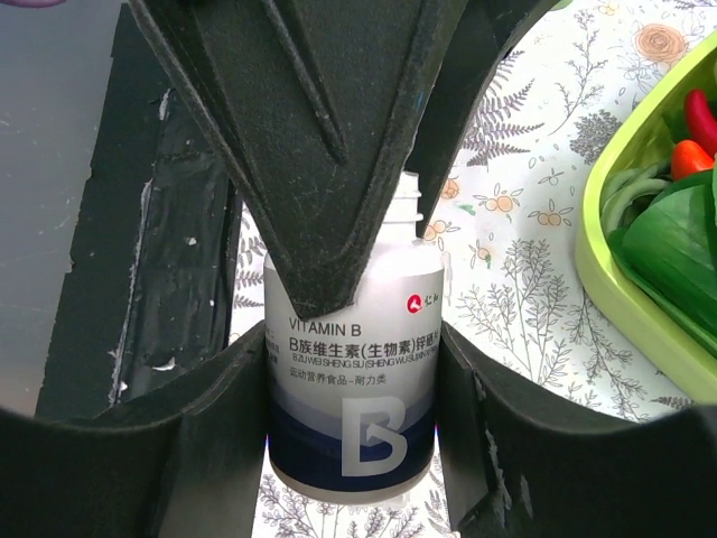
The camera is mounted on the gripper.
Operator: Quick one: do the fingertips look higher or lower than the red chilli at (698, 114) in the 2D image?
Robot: The fingertips are lower in the 2D image.
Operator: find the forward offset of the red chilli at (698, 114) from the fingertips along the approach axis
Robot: Something like 0.154 meters.
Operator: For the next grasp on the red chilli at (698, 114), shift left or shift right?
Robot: From what I can see, right.
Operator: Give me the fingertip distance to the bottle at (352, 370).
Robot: approx 0.046 meters
